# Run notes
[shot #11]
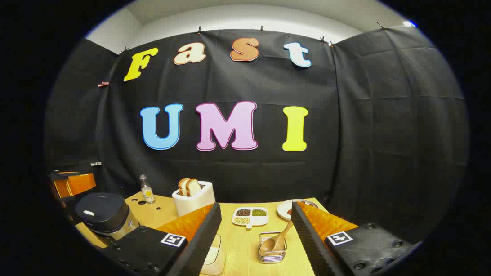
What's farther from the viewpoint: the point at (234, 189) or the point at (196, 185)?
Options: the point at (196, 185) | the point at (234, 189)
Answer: the point at (234, 189)
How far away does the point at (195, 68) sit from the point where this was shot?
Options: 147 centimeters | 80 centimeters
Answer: 80 centimeters
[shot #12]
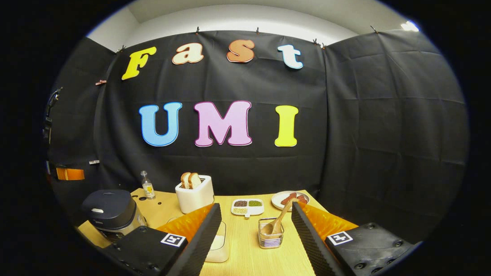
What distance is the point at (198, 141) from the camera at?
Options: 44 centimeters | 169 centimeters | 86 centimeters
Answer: 86 centimeters
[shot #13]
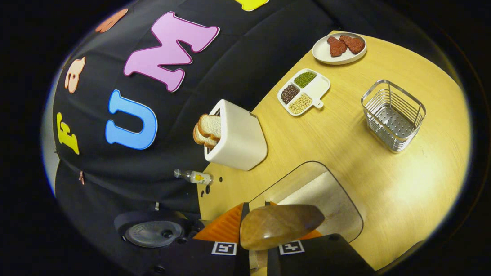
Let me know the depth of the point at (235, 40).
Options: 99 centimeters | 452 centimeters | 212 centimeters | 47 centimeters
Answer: 47 centimeters
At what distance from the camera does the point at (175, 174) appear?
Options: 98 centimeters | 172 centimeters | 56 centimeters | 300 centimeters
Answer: 56 centimeters
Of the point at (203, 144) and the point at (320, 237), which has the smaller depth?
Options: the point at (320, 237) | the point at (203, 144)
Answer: the point at (320, 237)
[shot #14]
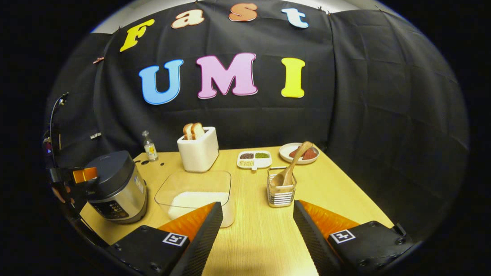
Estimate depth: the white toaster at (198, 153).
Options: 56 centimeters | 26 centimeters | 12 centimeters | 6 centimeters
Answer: 56 centimeters
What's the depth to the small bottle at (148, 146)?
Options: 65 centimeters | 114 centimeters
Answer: 65 centimeters
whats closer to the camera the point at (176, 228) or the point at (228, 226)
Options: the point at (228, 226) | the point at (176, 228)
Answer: the point at (176, 228)
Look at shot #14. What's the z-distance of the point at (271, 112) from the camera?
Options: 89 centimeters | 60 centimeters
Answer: 89 centimeters
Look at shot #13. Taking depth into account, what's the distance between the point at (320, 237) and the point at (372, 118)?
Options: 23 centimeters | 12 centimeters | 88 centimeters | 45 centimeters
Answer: 23 centimeters
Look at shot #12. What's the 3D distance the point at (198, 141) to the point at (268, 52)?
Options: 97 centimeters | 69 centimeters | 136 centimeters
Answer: 97 centimeters
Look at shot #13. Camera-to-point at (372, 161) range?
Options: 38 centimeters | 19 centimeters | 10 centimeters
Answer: 19 centimeters
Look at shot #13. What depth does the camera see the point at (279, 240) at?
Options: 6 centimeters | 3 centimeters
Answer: 6 centimeters
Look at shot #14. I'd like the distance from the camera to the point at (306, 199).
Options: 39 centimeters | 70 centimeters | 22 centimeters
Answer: 39 centimeters
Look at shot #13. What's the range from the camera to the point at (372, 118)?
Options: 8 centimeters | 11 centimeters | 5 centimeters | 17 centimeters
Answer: 17 centimeters
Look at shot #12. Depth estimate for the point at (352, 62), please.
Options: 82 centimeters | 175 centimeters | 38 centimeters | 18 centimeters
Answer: 82 centimeters
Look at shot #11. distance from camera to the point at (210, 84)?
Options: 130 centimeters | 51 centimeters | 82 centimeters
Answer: 82 centimeters
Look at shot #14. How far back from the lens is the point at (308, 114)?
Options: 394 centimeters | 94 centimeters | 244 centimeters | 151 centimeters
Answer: 94 centimeters
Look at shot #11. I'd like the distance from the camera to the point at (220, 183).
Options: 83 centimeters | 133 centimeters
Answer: 83 centimeters
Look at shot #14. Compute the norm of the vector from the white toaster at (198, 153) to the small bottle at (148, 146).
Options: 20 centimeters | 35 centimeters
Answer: 35 centimeters
